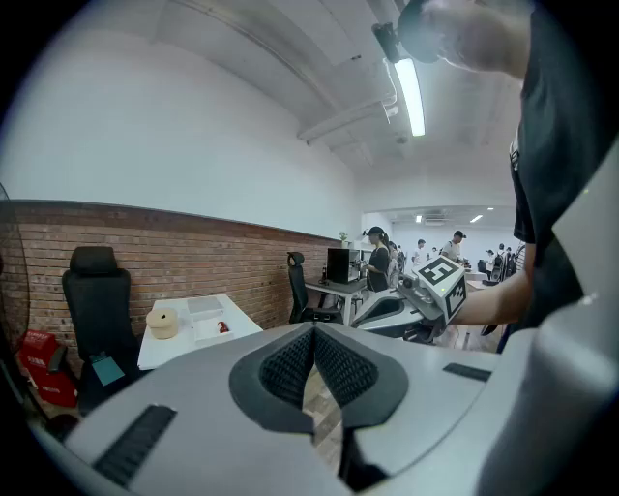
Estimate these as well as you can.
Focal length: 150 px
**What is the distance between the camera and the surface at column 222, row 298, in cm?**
approximately 111.7 centimeters

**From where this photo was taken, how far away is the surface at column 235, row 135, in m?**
approximately 1.134 meters

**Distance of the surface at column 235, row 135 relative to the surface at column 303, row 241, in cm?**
approximately 158.1 centimeters

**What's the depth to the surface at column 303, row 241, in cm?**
approximately 216.5 centimeters

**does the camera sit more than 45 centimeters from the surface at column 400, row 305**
no

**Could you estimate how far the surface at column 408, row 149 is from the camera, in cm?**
approximately 229.8 centimeters

